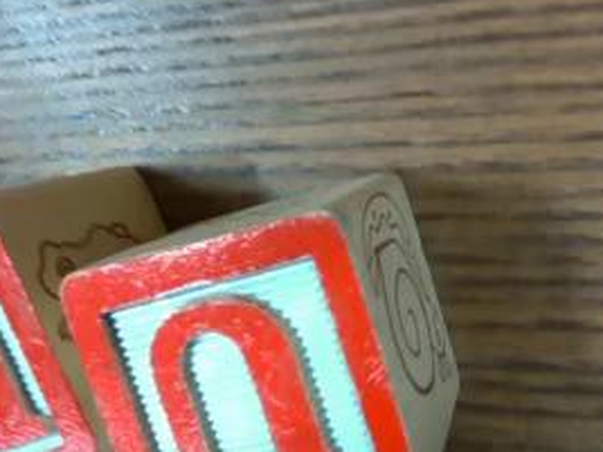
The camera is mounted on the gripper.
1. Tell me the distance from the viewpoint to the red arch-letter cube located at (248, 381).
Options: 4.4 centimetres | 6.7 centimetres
6.7 centimetres
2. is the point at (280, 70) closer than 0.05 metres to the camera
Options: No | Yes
No
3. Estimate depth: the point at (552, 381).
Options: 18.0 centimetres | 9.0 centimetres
9.0 centimetres
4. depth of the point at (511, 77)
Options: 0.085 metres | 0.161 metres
0.085 metres
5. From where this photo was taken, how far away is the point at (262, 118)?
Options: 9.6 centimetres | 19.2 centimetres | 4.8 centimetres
9.6 centimetres
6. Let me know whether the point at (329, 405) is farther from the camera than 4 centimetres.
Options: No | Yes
Yes
